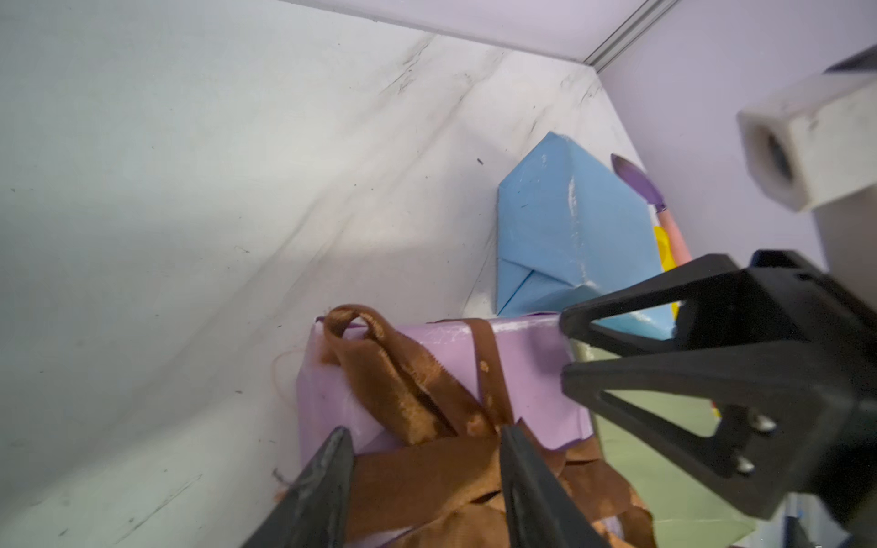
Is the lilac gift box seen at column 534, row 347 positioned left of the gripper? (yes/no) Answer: No
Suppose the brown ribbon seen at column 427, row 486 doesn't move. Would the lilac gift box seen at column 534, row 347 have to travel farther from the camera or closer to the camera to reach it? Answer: Closer
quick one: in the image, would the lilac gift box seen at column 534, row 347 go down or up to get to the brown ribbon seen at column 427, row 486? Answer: Down
